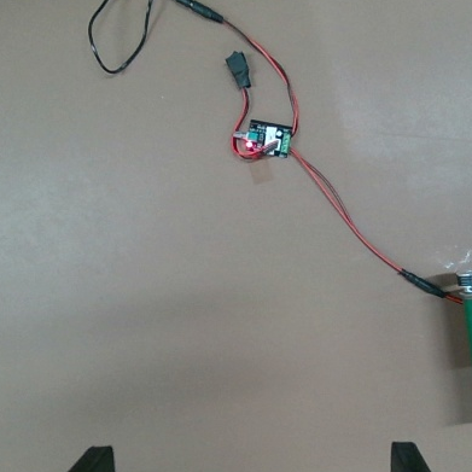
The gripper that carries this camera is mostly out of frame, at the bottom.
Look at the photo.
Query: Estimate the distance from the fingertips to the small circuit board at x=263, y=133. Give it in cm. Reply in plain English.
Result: The Euclidean distance from the gripper fingertips to the small circuit board at x=263, y=133 is 42.7 centimetres.
